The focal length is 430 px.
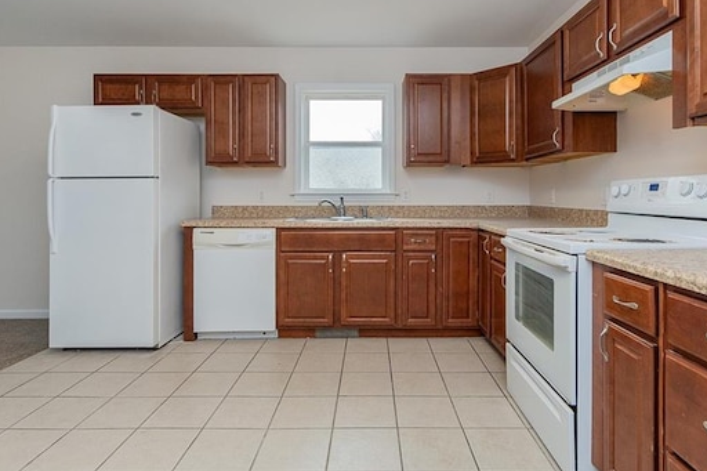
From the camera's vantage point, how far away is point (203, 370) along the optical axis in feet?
9.09

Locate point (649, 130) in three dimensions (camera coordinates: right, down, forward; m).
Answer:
(1.57, -0.56, 2.23)

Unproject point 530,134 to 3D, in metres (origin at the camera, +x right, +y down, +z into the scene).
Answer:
(1.25, -0.71, 2.99)

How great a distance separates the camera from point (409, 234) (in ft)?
10.9

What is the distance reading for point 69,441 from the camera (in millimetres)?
1979

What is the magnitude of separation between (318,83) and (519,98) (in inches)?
68.0

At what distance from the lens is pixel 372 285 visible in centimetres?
333

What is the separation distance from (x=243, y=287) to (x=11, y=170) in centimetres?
252

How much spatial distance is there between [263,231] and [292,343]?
0.87 m

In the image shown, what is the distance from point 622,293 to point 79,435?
2305 mm

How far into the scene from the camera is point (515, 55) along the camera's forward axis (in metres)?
3.81

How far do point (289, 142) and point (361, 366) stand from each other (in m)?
2.09

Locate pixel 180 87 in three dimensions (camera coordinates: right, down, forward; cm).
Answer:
(-140, -120, 355)

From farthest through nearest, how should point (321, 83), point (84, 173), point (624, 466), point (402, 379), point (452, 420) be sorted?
point (321, 83)
point (84, 173)
point (402, 379)
point (452, 420)
point (624, 466)

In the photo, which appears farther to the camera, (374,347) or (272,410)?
(374,347)

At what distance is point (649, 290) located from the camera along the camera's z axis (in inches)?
49.0

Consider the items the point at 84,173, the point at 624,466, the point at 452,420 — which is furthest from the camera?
the point at 84,173

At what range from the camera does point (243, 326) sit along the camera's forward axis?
11.1 ft

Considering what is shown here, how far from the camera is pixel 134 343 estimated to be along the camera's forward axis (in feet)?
10.2

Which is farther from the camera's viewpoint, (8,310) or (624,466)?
(8,310)

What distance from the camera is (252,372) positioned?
8.98 feet

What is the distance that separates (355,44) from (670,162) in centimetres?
263

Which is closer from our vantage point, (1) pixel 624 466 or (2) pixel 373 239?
(1) pixel 624 466
